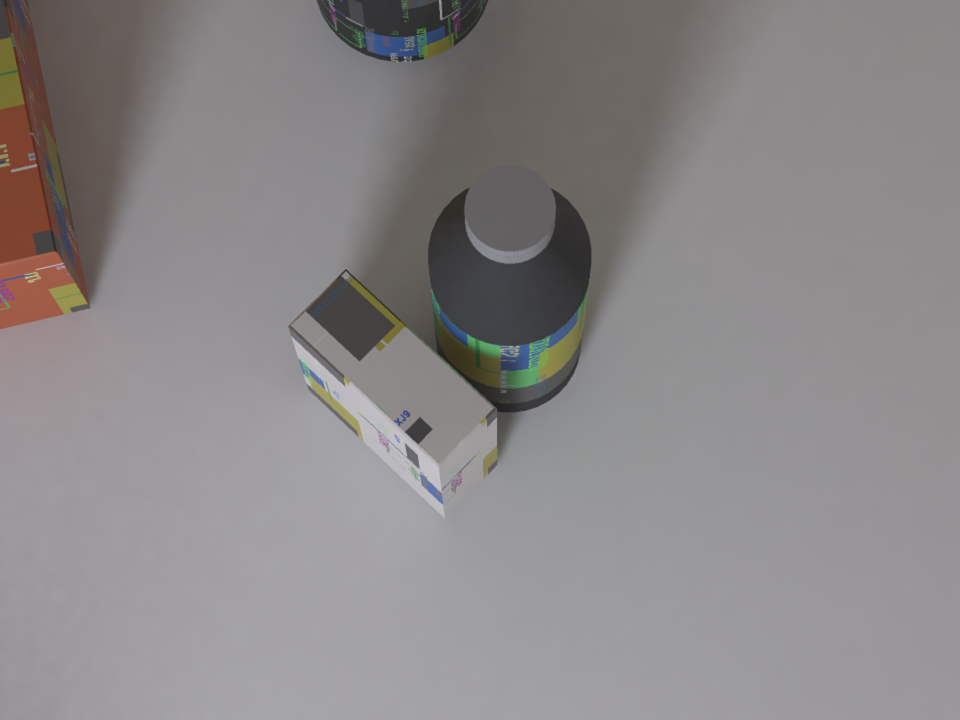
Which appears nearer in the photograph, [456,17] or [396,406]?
[396,406]

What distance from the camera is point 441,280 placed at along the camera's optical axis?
80.9 centimetres

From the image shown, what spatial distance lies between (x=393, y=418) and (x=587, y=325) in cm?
13.2

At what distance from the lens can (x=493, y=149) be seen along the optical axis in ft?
3.113

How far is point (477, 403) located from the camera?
825 mm

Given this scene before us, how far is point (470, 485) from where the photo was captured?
0.899 metres

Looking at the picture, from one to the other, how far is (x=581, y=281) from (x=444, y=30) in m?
0.168

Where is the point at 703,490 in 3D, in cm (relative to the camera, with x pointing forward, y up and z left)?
(91.1, -5.1, -8.7)

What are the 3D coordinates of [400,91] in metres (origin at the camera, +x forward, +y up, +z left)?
(0.956, 0.110, 0.032)

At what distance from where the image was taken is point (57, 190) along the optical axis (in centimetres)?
91.3

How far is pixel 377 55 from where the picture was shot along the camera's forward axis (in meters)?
0.949

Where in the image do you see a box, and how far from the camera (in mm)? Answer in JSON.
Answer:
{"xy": [396, 393], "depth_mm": 827}

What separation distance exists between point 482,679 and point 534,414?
0.106 metres

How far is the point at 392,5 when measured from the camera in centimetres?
89.8

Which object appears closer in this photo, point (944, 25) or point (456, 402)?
point (456, 402)

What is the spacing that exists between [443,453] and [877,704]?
20.3cm

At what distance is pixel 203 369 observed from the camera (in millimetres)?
926
